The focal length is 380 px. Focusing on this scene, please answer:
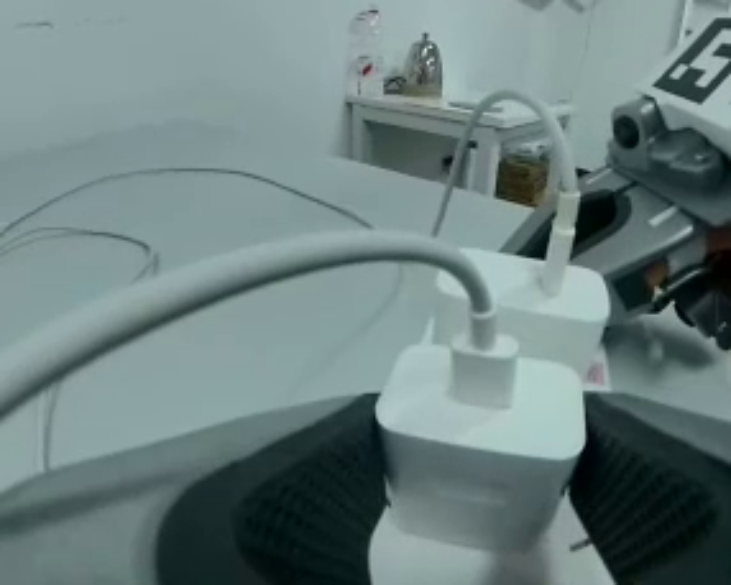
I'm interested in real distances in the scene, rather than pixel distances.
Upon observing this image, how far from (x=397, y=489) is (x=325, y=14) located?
1.293m

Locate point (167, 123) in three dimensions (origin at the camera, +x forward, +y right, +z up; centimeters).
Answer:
(78.5, -44.6, 34.0)

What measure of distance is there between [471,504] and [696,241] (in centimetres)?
13.9

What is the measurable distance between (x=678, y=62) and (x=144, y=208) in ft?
1.579

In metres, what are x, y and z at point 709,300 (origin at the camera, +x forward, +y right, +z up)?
(0.149, 0.174, -0.012)

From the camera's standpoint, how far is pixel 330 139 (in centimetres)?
126.6

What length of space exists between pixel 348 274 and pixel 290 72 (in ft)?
3.273

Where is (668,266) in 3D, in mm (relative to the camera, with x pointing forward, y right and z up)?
(131, 127, 6)

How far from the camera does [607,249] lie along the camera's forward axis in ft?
0.476

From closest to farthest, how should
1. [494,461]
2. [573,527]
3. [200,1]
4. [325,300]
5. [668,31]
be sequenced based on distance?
[494,461] → [573,527] → [325,300] → [200,1] → [668,31]

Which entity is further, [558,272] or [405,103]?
[405,103]

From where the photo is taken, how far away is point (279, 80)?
3.405 ft

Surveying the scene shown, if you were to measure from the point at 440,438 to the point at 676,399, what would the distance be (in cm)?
17.2

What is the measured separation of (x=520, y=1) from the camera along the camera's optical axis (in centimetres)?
172.8

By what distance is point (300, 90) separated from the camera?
1100 mm

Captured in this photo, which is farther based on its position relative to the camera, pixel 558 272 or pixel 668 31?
pixel 668 31

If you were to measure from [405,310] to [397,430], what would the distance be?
175mm

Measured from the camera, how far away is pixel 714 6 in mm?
1555

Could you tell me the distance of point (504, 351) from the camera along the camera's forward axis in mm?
79

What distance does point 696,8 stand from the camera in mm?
1659

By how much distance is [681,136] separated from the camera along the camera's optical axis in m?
0.126

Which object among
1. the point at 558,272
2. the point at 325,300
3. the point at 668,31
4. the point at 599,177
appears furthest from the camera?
the point at 668,31

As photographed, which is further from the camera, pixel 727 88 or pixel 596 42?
pixel 596 42
